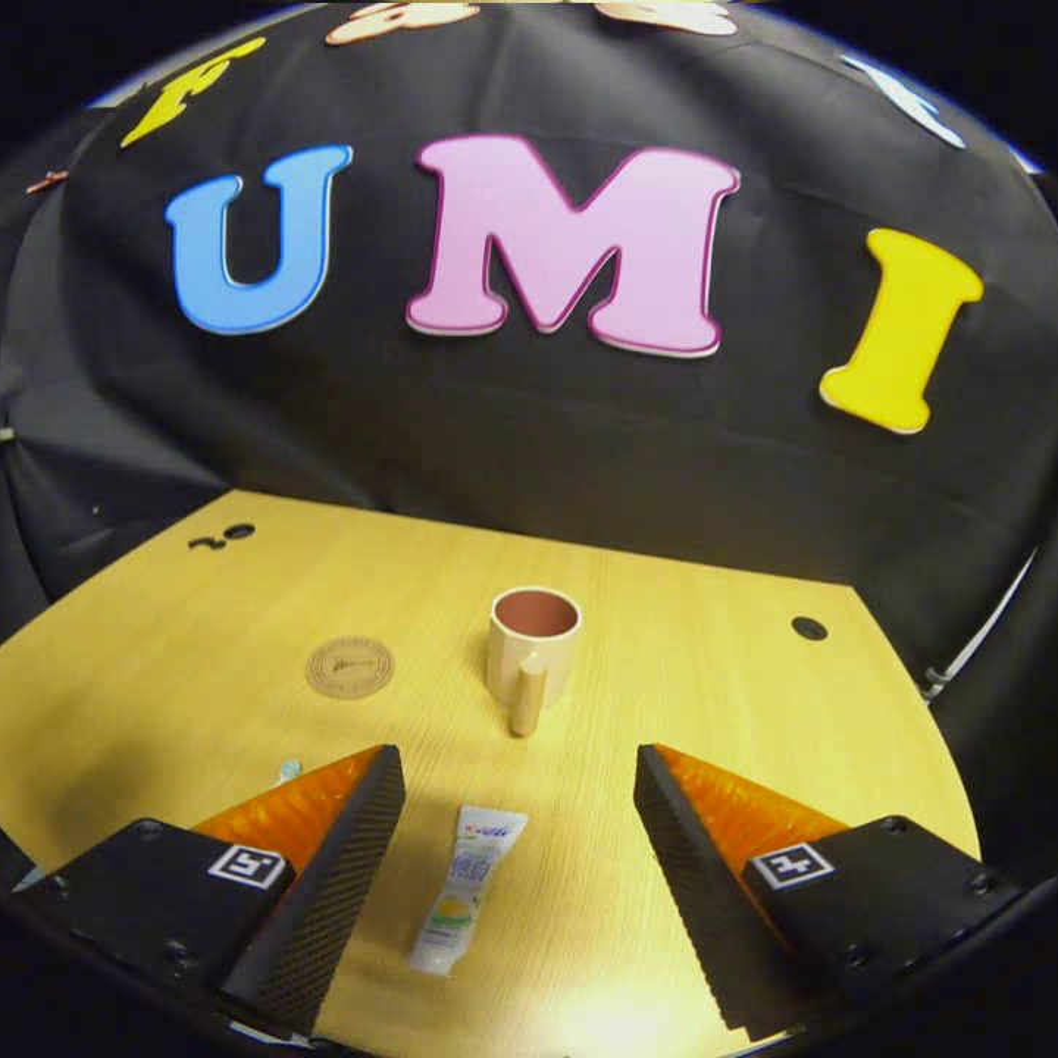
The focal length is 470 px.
How wide is the tan cup from the gripper's point of view in cm?
approx. 7.2 cm
how far apart the tan cup at (532, 612) and the coaster at (348, 666)
I need it in cm.
approx. 19.2 cm
How far into the scene is the coaster, counting from the camera in cm?
approx. 43.0 cm
Please report the distance between the lens and the tan cup. I need it in cm.
approx. 42.9 cm
